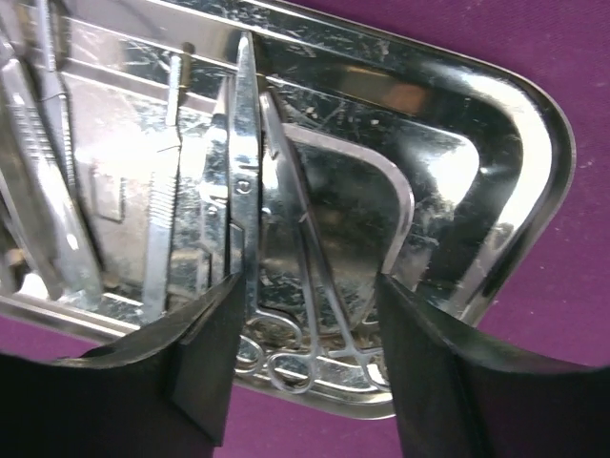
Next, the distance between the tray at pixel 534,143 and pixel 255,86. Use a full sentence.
The actual distance between the tray at pixel 534,143 and pixel 255,86 is close to 9 centimetres.
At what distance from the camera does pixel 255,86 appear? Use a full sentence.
The distance between the lens and pixel 255,86 is 12 centimetres.
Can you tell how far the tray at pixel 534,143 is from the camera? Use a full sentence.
The picture puts the tray at pixel 534,143 at a depth of 11 centimetres.
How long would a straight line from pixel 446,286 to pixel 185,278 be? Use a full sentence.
The actual distance between pixel 446,286 and pixel 185,278 is close to 11 centimetres.
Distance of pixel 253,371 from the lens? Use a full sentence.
The camera sees pixel 253,371 at a depth of 19 centimetres.
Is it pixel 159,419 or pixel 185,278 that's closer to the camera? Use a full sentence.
Between pixel 159,419 and pixel 185,278, the lens is nearest to pixel 159,419.
